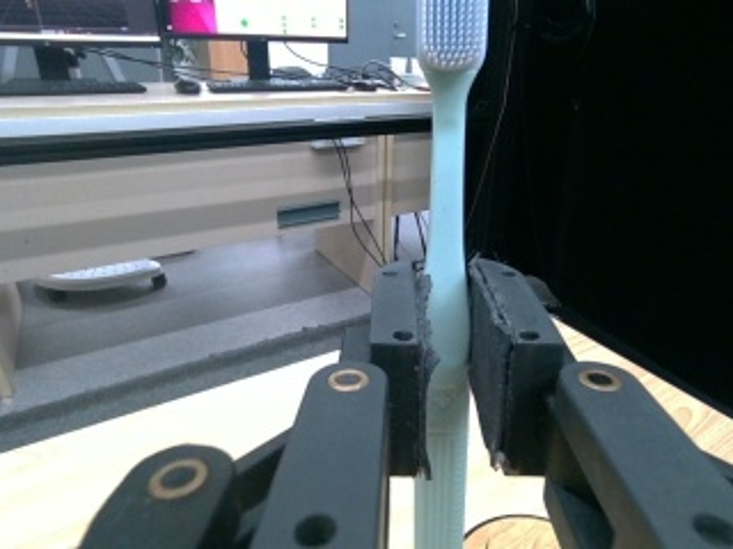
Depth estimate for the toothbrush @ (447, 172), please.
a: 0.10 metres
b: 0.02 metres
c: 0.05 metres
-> a
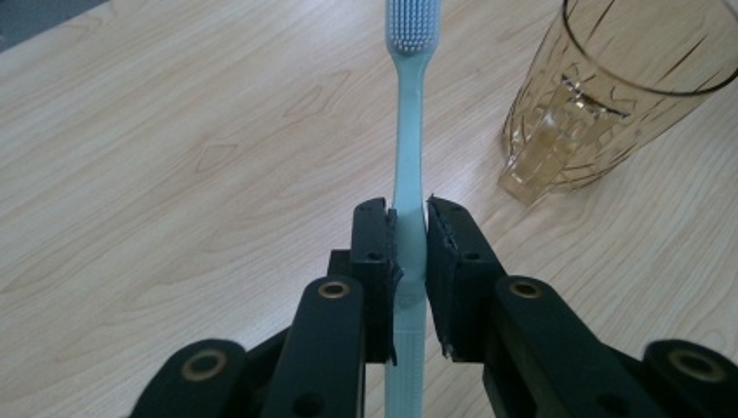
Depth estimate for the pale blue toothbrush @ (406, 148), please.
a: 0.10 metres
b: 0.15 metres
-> a
